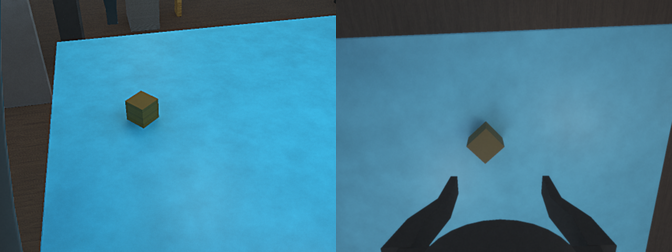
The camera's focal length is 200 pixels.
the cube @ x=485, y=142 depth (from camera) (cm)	31.0
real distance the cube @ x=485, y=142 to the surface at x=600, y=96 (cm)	21.4
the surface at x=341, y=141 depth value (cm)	33.2
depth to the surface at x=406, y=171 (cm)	35.7
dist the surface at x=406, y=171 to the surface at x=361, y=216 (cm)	12.9
